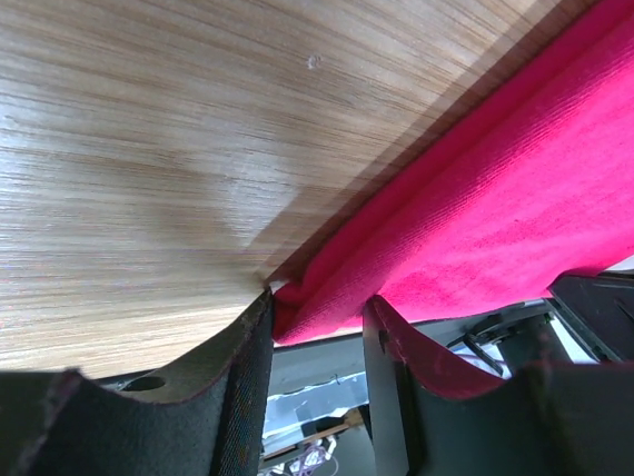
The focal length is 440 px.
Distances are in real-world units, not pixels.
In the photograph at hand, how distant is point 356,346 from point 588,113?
0.22m

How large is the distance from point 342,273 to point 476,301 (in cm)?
10.8

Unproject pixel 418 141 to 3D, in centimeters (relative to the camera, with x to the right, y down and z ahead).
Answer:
(2.3, -2.1, 9.6)

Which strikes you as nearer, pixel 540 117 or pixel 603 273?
pixel 540 117

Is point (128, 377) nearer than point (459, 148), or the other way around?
point (459, 148)

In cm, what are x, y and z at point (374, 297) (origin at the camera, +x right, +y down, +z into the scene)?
(1.8, 1.9, 13.5)

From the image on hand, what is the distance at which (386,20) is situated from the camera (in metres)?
0.06

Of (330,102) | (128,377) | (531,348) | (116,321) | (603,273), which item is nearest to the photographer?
(330,102)

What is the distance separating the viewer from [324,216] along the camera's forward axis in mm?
112

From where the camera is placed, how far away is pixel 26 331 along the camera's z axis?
0.11 m

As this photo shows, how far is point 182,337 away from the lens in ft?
0.52

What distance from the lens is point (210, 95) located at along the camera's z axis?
0.07 m

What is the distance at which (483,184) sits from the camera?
0.09m

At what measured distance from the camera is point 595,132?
0.355ft

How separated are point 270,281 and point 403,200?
5.5 centimetres

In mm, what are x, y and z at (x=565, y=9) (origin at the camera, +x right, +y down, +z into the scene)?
(43, -40, 74)

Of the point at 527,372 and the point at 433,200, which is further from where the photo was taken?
the point at 433,200

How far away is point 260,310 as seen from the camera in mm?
122

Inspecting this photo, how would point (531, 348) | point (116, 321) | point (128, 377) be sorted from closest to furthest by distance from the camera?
point (116, 321) < point (128, 377) < point (531, 348)

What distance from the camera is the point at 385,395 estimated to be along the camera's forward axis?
0.296 feet

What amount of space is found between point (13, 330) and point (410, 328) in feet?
0.32

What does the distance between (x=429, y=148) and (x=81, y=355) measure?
0.405ft

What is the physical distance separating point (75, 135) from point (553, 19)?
81mm
